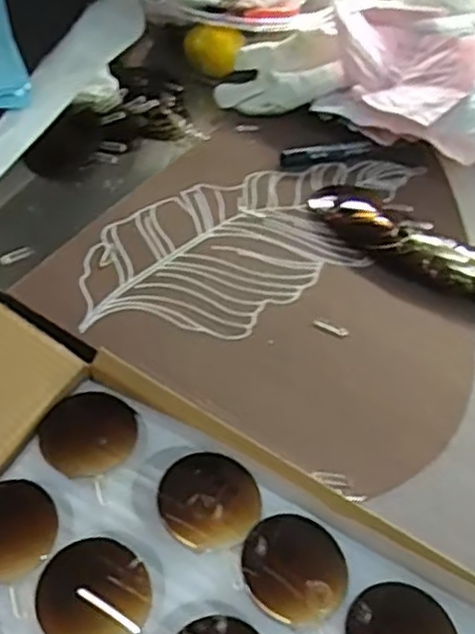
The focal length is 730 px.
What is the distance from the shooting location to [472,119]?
67.2 centimetres

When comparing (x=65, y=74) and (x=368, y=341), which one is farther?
(x=65, y=74)

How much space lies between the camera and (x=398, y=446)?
1.654 ft

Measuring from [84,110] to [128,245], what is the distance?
0.581 feet

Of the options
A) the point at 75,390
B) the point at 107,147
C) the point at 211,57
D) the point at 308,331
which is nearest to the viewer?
the point at 75,390

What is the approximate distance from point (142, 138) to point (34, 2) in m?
0.24

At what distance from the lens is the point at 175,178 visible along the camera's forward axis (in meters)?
0.66

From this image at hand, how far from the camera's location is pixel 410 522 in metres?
0.47

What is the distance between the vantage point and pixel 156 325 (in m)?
0.54

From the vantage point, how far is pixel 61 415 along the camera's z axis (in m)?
0.51

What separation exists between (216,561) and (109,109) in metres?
0.44

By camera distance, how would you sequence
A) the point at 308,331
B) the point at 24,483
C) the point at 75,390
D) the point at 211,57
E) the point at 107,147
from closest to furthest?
the point at 24,483 < the point at 75,390 < the point at 308,331 < the point at 107,147 < the point at 211,57

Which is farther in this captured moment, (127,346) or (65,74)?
(65,74)

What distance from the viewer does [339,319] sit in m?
0.57

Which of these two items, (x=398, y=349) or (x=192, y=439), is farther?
(x=398, y=349)

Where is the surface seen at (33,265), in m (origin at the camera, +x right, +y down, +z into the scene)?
(-0.163, -0.041, 0.574)

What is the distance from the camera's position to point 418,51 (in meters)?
0.74

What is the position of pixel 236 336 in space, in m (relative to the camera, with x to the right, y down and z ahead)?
(-0.001, 0.014, 0.548)

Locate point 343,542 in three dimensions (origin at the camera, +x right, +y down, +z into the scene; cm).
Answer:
(6.5, 13.9, 45.9)

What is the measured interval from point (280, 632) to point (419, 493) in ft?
0.43

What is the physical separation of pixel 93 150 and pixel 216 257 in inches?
6.50

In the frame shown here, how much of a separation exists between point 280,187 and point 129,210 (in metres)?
0.15

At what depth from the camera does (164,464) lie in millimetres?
469
